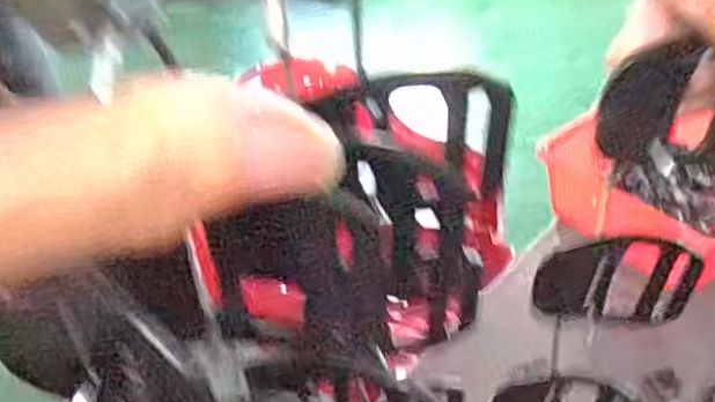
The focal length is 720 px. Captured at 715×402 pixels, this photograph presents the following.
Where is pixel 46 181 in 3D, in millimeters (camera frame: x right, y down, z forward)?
(-29, -2, 70)

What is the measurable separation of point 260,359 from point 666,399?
33.54 inches

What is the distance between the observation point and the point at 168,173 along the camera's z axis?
0.268 ft

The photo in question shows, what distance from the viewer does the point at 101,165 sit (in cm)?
7.4

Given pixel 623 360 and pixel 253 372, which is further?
pixel 623 360

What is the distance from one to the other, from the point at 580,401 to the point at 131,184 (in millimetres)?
208

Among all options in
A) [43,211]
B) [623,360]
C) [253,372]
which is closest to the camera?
[43,211]

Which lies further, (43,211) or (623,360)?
(623,360)

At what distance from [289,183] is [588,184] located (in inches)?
5.10

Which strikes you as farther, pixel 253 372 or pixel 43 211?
pixel 253 372

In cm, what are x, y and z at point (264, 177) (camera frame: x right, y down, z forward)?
(-1.2, -0.3, 9.1)

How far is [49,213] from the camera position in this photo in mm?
70

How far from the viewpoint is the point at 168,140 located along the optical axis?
81mm

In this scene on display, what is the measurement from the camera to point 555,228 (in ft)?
0.665

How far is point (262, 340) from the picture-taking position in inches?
5.81

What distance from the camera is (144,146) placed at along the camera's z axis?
3.09 inches

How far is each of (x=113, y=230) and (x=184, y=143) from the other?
12mm

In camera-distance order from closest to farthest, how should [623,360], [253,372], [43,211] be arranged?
[43,211] → [253,372] → [623,360]

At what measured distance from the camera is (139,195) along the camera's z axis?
0.079 m

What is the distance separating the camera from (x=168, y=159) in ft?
0.267

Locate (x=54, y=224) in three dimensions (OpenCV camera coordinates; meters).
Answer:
(-0.029, 0.002, 0.071)
